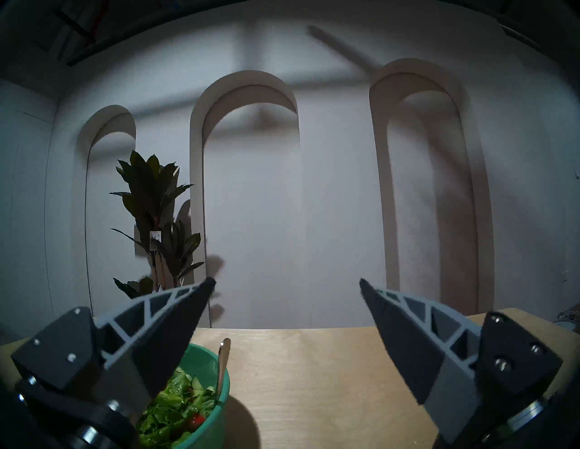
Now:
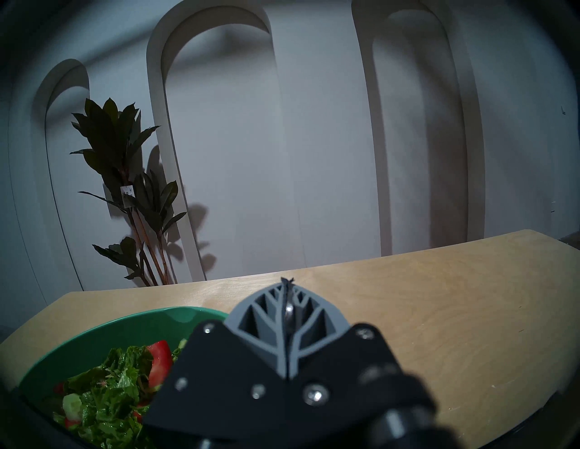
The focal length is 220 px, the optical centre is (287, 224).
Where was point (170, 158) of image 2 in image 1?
[199, 212]
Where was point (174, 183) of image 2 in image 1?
[198, 235]
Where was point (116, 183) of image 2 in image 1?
[146, 227]
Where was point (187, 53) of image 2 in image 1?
[226, 124]
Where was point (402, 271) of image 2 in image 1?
[376, 341]
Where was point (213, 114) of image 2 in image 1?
[242, 178]
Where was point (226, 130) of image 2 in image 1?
[251, 193]
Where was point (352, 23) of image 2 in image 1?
[368, 108]
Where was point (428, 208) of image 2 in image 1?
[438, 281]
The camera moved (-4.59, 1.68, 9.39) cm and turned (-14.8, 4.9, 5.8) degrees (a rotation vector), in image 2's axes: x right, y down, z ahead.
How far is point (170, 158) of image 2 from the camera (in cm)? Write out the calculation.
Same point in image 1: (199, 212)
Lens distortion: small
With the camera's turn undone = (199, 212) rotated by (14.8, -4.9, -5.8) degrees = (168, 162)
Shift in y = 162 - 158 = 4 px, too small to triangulate
Depth by eye ≈ 141.0 cm
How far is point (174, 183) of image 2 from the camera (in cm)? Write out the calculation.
Same point in image 1: (198, 235)
Lens distortion: small
With the camera's turn undone = (198, 235) rotated by (14.8, -4.9, -5.8) degrees = (172, 187)
Shift in y = 187 - 183 = 4 px, too small to triangulate
Depth by eye ≈ 124.8 cm
